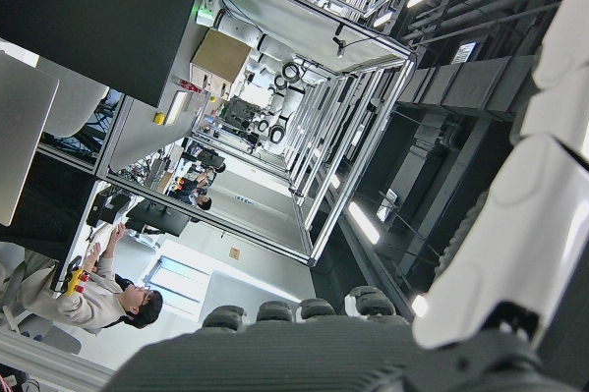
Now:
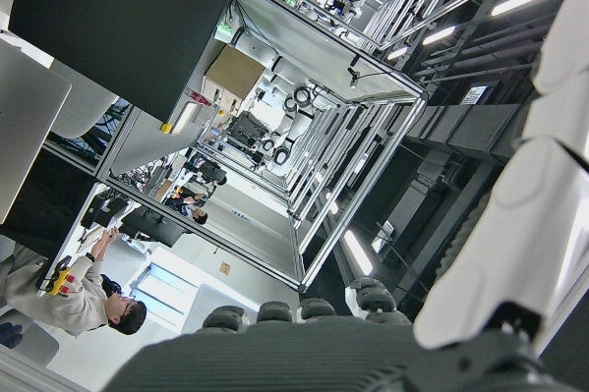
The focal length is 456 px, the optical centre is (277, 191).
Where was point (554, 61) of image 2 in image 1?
moved
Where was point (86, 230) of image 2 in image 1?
[92, 229]
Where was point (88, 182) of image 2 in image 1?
[89, 181]
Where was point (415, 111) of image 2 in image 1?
[405, 74]
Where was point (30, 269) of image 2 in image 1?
[43, 273]
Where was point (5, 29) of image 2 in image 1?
out of view
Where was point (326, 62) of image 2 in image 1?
[311, 35]
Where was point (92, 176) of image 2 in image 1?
[92, 174]
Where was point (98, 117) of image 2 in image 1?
[90, 113]
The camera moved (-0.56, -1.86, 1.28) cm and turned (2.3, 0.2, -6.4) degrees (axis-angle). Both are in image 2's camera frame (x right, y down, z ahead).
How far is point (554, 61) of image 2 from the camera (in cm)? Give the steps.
In image 1: it moved, so can't triangulate
Depth: about 17.5 cm
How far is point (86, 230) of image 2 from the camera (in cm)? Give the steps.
In image 1: (92, 229)
Lens distortion: small
Without the rotation = (92, 229) rotated by (-2.3, -0.2, 6.4) degrees = (85, 226)
Disparity in y = 226 - 230 = -4 px, too small to triangulate
Depth: about 245.0 cm
